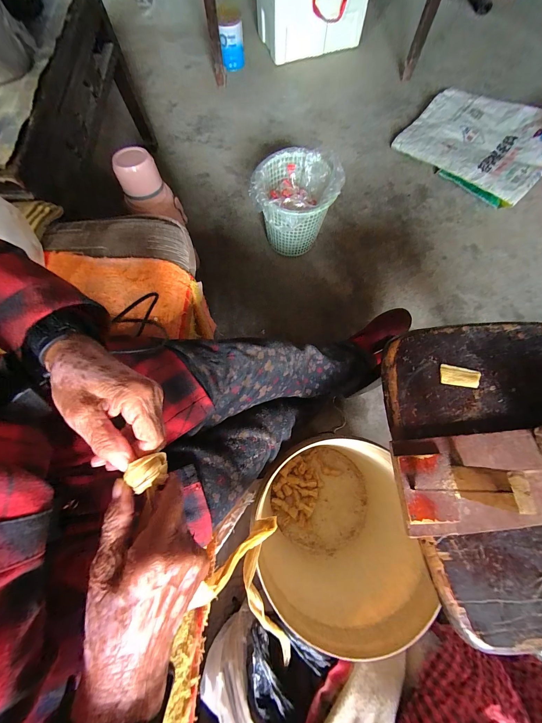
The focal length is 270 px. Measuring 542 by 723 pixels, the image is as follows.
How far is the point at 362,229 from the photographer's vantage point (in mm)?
1048

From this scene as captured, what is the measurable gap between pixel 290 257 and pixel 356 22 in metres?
1.341

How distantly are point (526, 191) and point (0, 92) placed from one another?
5.436 feet

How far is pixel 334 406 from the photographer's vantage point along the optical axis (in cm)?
83.7

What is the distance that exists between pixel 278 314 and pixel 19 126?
722 millimetres

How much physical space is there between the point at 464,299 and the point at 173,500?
1.116 m

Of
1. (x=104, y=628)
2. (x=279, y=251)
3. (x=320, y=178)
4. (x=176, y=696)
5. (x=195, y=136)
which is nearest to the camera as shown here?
(x=104, y=628)

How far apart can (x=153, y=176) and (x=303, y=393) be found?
0.633m

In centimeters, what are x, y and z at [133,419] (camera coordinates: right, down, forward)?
(-10.7, 4.5, 20.8)

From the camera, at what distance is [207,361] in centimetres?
40.4

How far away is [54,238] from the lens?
0.499 metres

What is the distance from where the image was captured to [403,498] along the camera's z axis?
1.150ft

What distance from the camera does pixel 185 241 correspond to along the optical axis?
55.2 centimetres

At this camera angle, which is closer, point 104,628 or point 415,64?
point 104,628

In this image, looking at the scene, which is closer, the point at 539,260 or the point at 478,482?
the point at 478,482

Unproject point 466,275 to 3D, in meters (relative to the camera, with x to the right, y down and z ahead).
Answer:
(0.716, -0.315, 0.980)

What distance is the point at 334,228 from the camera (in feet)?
3.415

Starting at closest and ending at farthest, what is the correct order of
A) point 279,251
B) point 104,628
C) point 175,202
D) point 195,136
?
point 104,628
point 175,202
point 279,251
point 195,136

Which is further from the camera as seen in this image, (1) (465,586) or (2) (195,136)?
(2) (195,136)

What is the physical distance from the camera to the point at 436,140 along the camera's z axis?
1.133 metres

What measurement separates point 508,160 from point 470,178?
7.94 inches

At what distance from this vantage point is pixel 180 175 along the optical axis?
113.6 cm

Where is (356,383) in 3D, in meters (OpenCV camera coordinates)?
(0.214, 0.055, 0.664)
